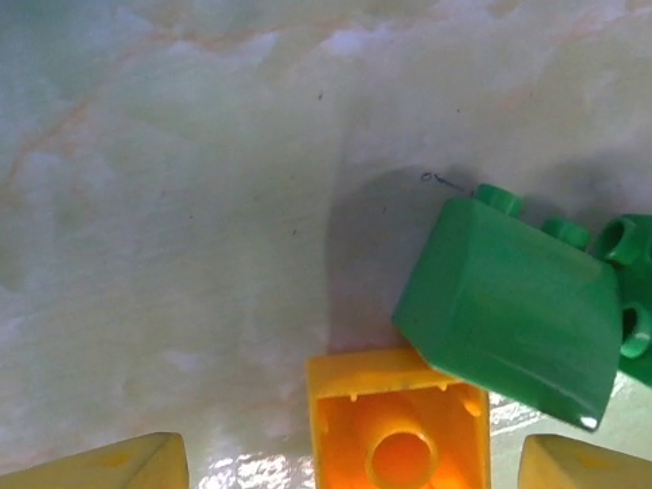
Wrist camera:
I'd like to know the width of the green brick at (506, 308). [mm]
roughly 39 mm
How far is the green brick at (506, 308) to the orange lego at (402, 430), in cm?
roughly 2.9 cm
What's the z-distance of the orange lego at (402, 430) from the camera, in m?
roughly 0.094 m
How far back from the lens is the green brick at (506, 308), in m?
roughly 0.087 m
